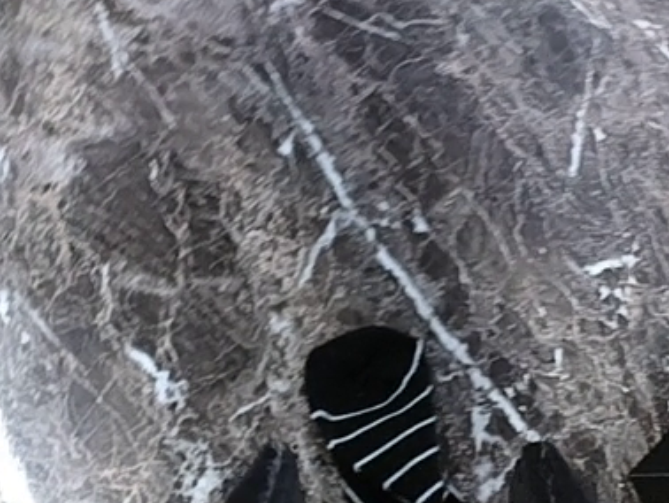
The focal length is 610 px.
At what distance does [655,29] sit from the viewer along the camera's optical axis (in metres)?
0.386

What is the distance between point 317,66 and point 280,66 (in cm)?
1.9

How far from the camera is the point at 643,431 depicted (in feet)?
0.921

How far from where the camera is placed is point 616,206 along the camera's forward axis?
1.050 feet

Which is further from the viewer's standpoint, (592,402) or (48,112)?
(592,402)

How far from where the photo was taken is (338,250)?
0.267 metres

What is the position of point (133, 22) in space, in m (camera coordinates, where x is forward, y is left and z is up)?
(0.275, 0.101, 0.112)

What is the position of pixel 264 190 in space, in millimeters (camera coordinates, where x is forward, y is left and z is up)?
(267, 31, 27)

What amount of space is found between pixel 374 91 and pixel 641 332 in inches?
7.58

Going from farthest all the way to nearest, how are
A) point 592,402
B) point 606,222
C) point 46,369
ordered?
point 606,222
point 592,402
point 46,369

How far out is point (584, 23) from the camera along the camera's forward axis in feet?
1.188

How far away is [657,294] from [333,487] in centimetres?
21.1

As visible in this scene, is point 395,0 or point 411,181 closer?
point 411,181

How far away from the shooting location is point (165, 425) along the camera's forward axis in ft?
0.741

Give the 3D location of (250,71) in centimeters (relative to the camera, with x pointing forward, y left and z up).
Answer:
(28.3, 4.1, 8.6)

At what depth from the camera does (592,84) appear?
0.345 meters

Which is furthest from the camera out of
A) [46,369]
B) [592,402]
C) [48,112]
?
[592,402]

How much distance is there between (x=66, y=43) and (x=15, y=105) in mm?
40

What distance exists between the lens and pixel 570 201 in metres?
0.311

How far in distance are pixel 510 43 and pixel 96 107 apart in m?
0.233

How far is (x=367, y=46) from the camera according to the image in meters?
0.306

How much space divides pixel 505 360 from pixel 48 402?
0.200m

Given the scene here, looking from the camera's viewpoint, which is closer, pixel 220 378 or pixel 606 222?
pixel 220 378
